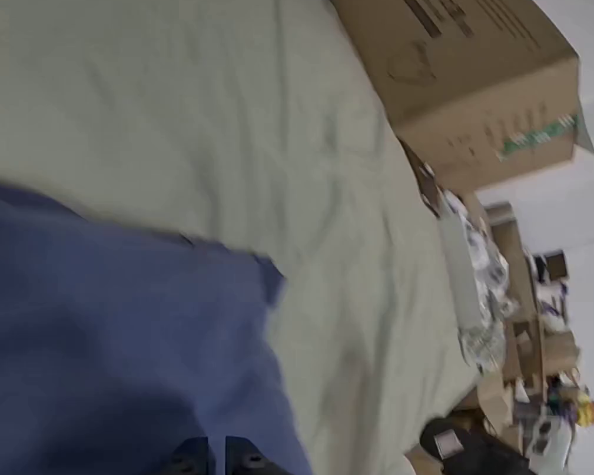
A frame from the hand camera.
Along the viewing direction, how far away is the spot at (152,364)? Report lengths in cm. A rough figure will do. 15
Who is nearer to the camera, the spot at (40,272) or the spot at (314,39)? spot at (40,272)
How far does the spot at (463,362) lie from the point of view of this shot? Report lengths in cm. A rough figure will do. 71
From where the camera sits, does the spot at (139,288) lie nearer than the spot at (273,129)? (yes/no) yes
